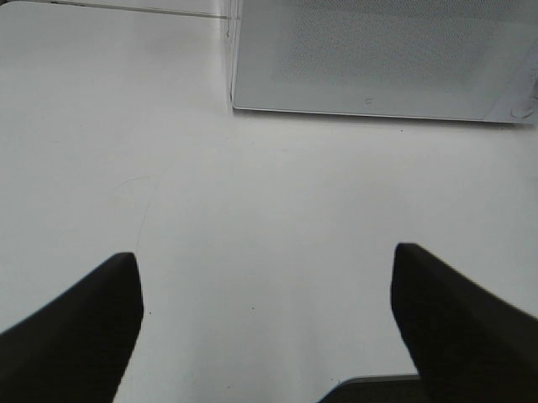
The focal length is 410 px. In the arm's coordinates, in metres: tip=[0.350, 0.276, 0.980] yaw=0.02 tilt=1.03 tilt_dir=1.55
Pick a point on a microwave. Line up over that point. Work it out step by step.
Microwave: at (370, 60)
Where the gripper would land: below the picture
Gap right in the picture ≈ 0.133 m
Gap up in the picture ≈ 0.357 m
Picture right, in the arm's axes = (cos(yaw), sin(yaw)) = (cos(0.02), sin(0.02)) = (1.000, 0.020)
Picture up, in the arm's axes = (-sin(yaw), cos(yaw)) = (-0.020, 1.000)
Move = gap right * picture right + gap up * picture up = 0.133 * (1.000, 0.020) + 0.357 * (-0.020, 1.000) = (0.126, 0.360) m
Target = tip + move = (0.350, 0.276) + (0.126, 0.360) = (0.476, 0.636) m
Distance to move = sqrt(0.126^2 + 0.360^2) = 0.381 m
Lined up to begin with (within 0.02 m)? 0.381 >= 0.02, so no
